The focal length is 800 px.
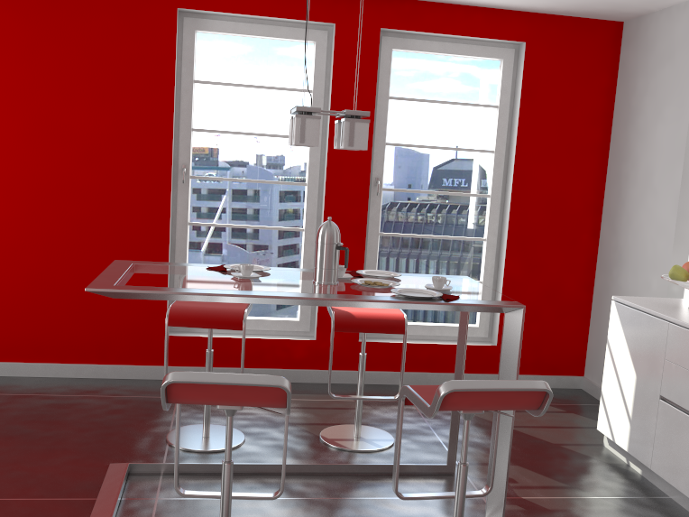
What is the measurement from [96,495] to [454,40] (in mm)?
3702

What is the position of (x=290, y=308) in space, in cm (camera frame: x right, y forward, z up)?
(-37, 555, -34)

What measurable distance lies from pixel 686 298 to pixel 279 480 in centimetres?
282

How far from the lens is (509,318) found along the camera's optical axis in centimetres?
326

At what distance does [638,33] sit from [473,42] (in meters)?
1.08

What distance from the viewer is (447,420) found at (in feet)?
16.0

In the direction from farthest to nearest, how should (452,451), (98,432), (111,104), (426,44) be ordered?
(426,44), (111,104), (98,432), (452,451)

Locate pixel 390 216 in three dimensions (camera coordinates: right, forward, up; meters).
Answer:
(0.32, 5.57, 0.29)

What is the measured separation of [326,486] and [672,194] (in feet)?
8.94

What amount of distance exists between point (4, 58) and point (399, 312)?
2905mm

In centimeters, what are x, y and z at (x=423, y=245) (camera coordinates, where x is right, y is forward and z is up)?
(56, 563, 9)

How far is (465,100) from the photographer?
18.2 feet

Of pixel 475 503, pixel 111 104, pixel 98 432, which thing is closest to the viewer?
pixel 475 503

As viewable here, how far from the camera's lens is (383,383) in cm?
557

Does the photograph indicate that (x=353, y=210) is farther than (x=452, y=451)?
Yes

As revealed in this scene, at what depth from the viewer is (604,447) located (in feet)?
14.9

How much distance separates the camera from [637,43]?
17.4ft

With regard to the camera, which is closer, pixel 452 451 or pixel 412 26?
pixel 452 451

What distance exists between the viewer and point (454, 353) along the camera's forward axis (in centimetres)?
564

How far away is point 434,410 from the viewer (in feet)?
8.44

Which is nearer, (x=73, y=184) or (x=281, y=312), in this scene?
(x=73, y=184)

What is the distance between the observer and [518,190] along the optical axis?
555 cm

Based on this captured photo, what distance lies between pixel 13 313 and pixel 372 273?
2.65m
